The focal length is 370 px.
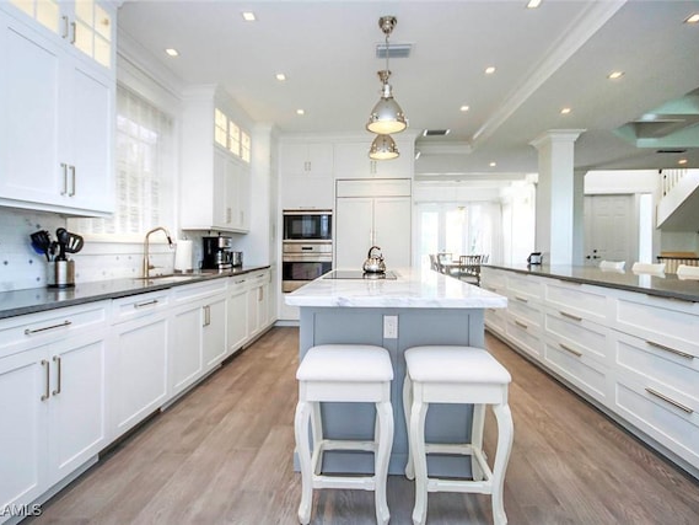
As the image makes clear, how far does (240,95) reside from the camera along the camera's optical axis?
4.09 metres

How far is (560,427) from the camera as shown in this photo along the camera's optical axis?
241cm

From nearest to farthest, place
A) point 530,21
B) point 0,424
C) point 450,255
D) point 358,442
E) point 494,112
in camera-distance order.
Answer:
point 0,424 < point 358,442 < point 530,21 < point 494,112 < point 450,255

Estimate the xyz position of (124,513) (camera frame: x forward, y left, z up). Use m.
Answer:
(1.60, 0.96, -1.07)

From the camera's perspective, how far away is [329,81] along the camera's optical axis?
145 inches

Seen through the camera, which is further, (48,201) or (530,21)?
(530,21)

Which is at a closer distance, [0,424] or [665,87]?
[0,424]

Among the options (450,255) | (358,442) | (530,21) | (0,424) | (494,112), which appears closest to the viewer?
(0,424)

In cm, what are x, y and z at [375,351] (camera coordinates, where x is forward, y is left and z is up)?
(171, -12, -40)

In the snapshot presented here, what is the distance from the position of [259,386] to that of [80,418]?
1463mm

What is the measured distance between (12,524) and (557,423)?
113 inches

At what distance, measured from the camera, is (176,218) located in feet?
12.3

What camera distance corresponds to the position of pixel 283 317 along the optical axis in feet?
17.8

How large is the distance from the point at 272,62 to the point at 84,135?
1.82 meters

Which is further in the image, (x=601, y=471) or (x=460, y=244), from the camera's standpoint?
(x=460, y=244)

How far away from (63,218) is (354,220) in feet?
11.7

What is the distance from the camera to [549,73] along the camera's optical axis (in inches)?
125

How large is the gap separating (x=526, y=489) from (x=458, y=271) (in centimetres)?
550

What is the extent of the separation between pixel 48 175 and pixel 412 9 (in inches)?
95.3

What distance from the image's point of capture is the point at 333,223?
538cm

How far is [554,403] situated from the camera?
278 cm

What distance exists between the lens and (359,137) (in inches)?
210

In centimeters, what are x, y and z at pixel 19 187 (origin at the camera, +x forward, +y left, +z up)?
(172, 151, 34)
